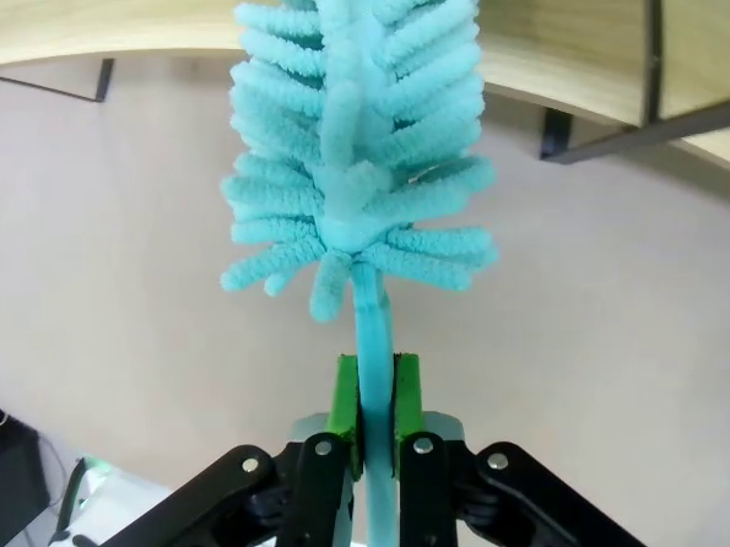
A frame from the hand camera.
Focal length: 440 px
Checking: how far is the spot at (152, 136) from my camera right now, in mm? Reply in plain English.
It's roughly 349 mm from the lens.
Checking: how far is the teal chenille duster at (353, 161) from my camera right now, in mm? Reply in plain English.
It's roughly 97 mm from the lens.
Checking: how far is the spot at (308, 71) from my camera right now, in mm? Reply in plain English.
It's roughly 98 mm from the lens.
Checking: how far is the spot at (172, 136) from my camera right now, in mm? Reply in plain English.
It's roughly 347 mm from the lens.
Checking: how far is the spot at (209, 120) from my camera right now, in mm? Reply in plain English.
It's roughly 342 mm from the lens.
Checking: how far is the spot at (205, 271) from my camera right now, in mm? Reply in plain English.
It's roughly 365 mm from the lens.
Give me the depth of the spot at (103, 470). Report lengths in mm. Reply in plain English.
The camera is 581 mm from the spot at (103, 470).
